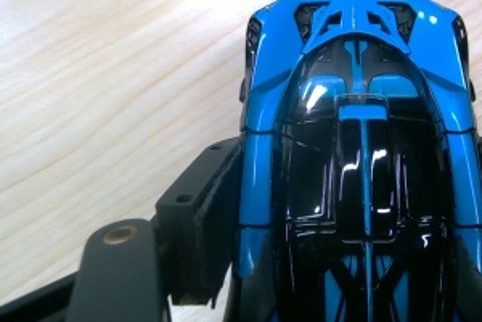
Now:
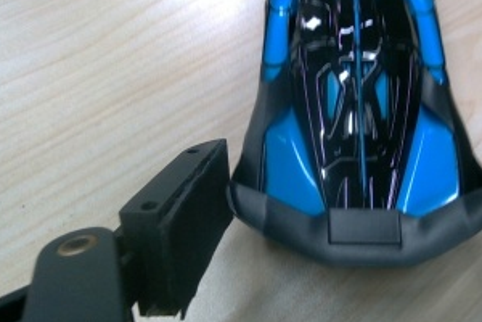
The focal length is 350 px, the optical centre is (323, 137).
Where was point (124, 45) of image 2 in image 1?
[115, 147]
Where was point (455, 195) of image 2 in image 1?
out of view
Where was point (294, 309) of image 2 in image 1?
out of view
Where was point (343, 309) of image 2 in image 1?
out of view
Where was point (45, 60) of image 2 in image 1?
[28, 167]
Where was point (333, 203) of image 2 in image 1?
out of view
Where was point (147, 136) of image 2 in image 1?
hidden
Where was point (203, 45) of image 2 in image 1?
[203, 147]
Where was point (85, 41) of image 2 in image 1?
[72, 140]
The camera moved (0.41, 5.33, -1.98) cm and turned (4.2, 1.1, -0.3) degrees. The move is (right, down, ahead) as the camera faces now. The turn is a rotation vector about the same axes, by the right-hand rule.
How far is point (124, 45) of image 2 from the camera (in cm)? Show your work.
Match in image 1: (115, 147)
Lens distortion: small
Corrected for the turn = (115, 147) rotated by (-4.2, -1.1, 0.3) degrees = (105, 172)
Disparity in y = 172 - 45 = 127 px
Pixels from centre = 172 - 137 = 35 px
Depth = (focal length * move down - pixels from centre * move ahead) / disparity = (350 * 5.33 - 35 * (-1.98)) / 127 = (1865.5 - (-69.3)) / 127 = 1934.8 / 127 = 15.2 cm
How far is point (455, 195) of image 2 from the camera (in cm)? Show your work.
Match in image 1: out of view, so can't triangulate
Depth by eye: about 8.3 cm
